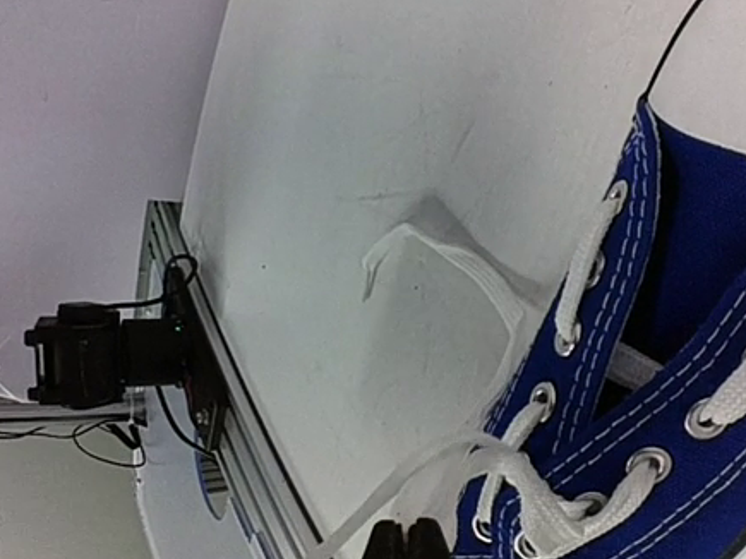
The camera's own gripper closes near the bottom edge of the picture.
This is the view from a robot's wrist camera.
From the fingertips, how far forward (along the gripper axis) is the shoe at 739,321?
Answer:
Approx. 23mm.
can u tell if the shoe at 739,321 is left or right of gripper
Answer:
Right, as far as I can tell.
